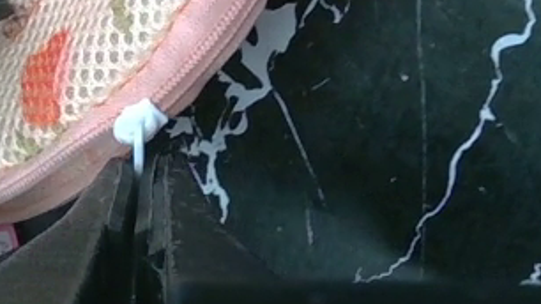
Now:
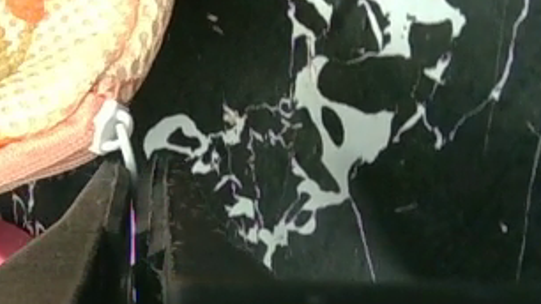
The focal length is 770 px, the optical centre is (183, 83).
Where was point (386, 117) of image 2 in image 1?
[289, 9]
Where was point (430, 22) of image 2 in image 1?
out of view
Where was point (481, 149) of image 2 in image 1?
[372, 13]
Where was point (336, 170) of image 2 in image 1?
[256, 67]
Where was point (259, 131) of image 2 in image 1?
hidden
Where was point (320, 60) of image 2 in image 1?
out of view
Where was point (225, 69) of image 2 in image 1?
hidden
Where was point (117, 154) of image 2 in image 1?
moved
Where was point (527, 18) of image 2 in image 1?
out of view
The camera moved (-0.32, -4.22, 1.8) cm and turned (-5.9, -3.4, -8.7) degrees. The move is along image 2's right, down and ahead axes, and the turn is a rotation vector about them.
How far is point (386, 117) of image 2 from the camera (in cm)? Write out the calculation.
Same point in image 1: (289, 9)
Lens distortion: small
Corrected for the turn = (289, 9) rotated by (5.9, 3.4, 8.7) degrees = (354, -52)
Disparity in y = -52 - 117 = -169 px
Pixels from centre = -52 - 83 = -135 px
Depth = (focal length * move down - pixels from centre * move ahead) / disparity = (770 * (-4.22) - (-135) * 1.8) / (-169) = (-3249.4 - (-243)) / (-169) = -3006.4 / (-169) = 17.8 cm
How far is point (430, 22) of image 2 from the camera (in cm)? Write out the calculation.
Same point in image 1: out of view, so can't triangulate
Depth by eye: about 16.8 cm
